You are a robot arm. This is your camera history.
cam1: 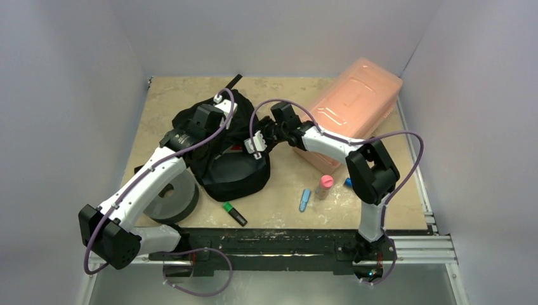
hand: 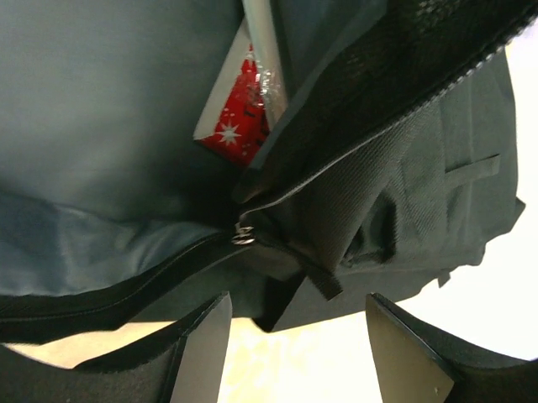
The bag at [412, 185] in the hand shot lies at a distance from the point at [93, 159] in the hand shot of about 14.8cm.
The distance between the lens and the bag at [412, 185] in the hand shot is 16.6cm.
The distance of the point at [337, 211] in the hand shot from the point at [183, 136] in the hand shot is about 9.8cm.
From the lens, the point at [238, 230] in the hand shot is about 16.0cm away.
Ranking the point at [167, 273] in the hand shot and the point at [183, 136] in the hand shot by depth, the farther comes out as the point at [183, 136] in the hand shot.
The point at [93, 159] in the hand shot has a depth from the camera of 17.4cm.
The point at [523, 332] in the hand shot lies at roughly 39.9cm from the camera.
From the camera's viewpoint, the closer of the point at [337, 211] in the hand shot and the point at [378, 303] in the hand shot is the point at [378, 303] in the hand shot.
